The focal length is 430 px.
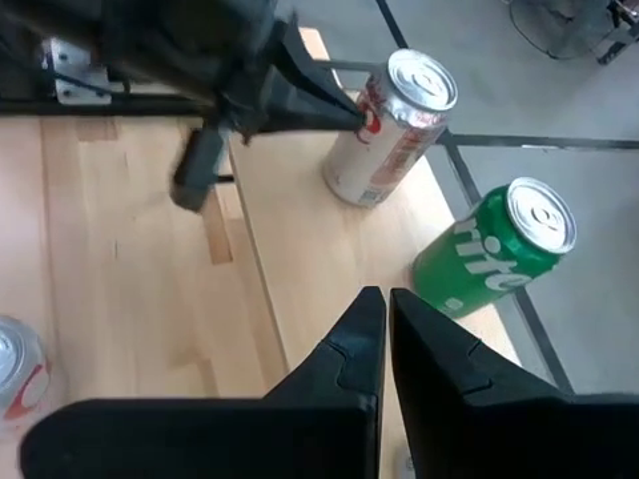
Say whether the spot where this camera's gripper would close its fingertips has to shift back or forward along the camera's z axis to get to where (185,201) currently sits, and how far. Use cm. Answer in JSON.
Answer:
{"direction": "forward", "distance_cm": 13.0}

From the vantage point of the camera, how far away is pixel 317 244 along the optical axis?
347mm

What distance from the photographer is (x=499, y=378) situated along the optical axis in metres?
0.061

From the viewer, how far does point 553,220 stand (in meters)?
0.265

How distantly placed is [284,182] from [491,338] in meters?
0.219

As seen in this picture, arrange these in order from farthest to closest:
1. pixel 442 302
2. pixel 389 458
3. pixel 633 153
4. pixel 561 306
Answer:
pixel 633 153 > pixel 561 306 > pixel 442 302 > pixel 389 458

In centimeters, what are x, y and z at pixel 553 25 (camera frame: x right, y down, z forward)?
(163.0, -149.1, 285.5)

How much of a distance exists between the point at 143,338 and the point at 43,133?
250mm

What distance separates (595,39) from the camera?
2847 mm

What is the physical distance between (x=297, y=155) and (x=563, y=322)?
170.1 cm

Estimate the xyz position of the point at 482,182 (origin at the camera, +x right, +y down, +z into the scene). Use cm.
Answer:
(74.9, -25.9, 192.7)

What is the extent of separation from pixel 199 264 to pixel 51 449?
1.433 feet

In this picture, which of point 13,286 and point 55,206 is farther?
point 55,206

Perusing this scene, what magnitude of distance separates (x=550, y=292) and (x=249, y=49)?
1.839 meters

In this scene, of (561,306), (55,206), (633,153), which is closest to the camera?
(55,206)

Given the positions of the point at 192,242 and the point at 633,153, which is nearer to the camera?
the point at 192,242

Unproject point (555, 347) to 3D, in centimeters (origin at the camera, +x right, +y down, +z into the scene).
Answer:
(92.0, 42.3, 161.1)

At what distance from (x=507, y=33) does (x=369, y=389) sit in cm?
317.2

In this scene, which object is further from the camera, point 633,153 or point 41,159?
point 633,153

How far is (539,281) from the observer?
5.760 ft

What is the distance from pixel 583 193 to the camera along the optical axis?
6.987ft

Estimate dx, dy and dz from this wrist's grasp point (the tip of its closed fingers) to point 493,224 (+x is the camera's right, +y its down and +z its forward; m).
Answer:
(0.090, -0.027, 0.155)

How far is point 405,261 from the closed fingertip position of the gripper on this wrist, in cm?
26.4

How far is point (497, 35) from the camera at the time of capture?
8.573ft

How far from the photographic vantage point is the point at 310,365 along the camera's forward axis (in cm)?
6.7

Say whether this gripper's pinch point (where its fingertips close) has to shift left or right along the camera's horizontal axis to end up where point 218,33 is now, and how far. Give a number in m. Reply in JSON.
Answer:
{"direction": "left", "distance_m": 0.071}

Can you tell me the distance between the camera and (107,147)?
0.494 metres
